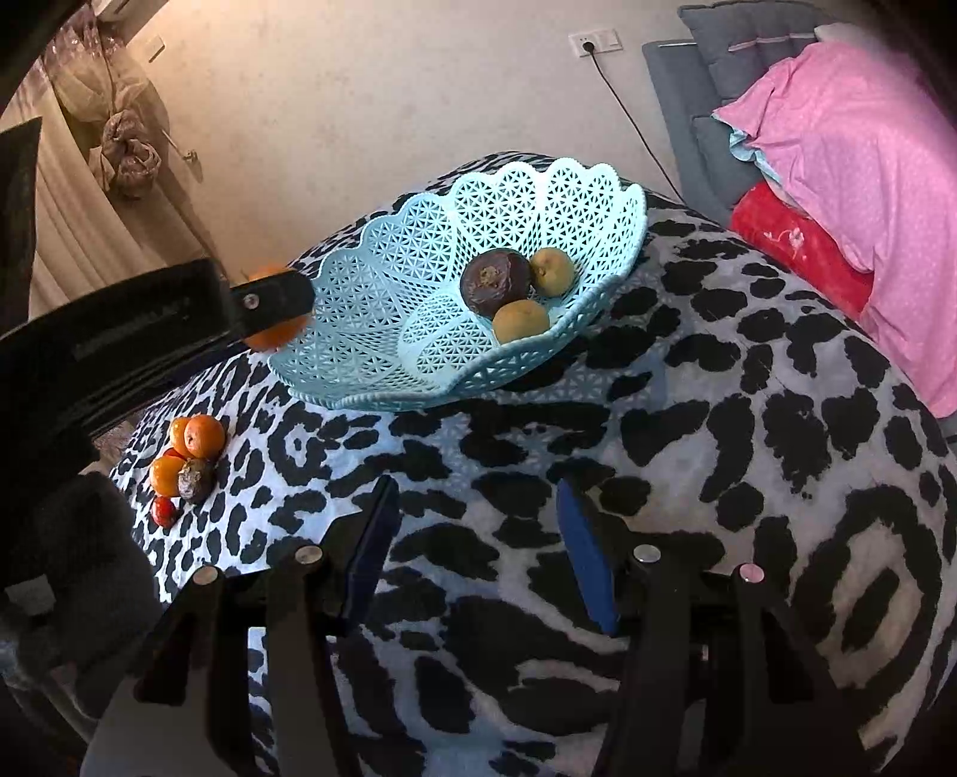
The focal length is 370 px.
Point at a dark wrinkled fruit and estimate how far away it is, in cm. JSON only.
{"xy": [496, 279], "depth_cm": 18.6}
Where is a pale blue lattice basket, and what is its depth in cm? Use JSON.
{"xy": [393, 338], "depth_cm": 23.8}
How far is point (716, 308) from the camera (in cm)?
15.0
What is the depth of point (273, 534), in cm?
17.1
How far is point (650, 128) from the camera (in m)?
0.928
